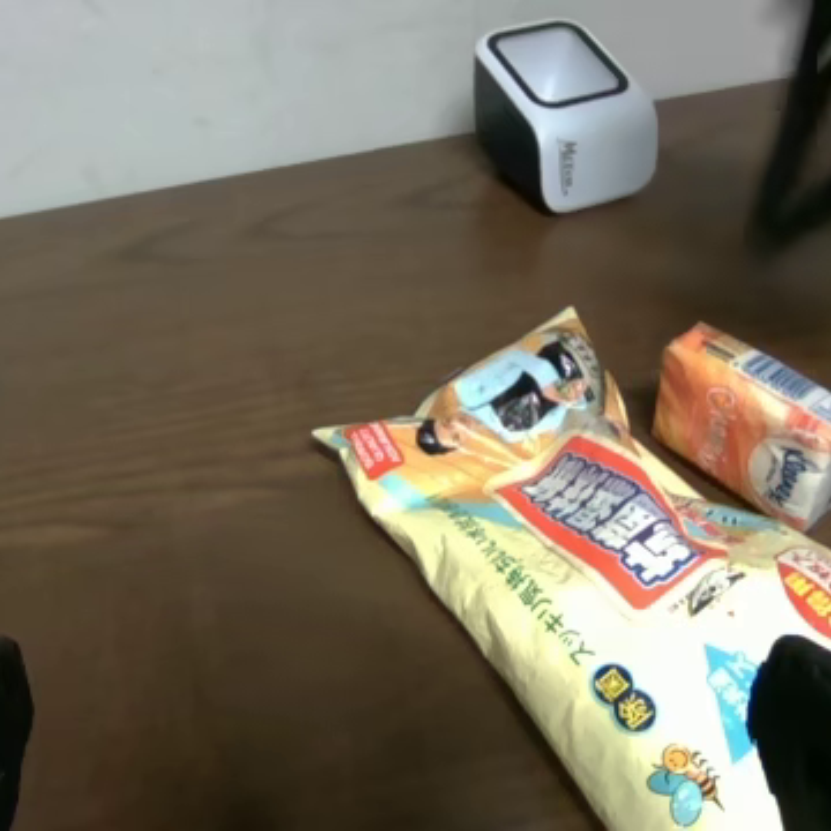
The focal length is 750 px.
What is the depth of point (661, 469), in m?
0.293
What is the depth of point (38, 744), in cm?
24.6
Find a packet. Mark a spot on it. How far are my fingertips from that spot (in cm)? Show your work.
Where the fingertips would meet: pixel (372, 682), depth ≈ 9.5 cm
Packet: pixel (751, 418), depth ≈ 27.4 cm
Forward = object depth - fingertip depth = 27.4 - 9.5 = 17.9 cm
Right of the fingertips ≈ 13.7 cm
Down from the fingertips ≈ -3.3 cm
Straight-line distance = √(forward² + right² + down²) = √(17.9² + 13.7² + (-3.3)²) = 22.8 cm
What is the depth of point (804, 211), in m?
0.222
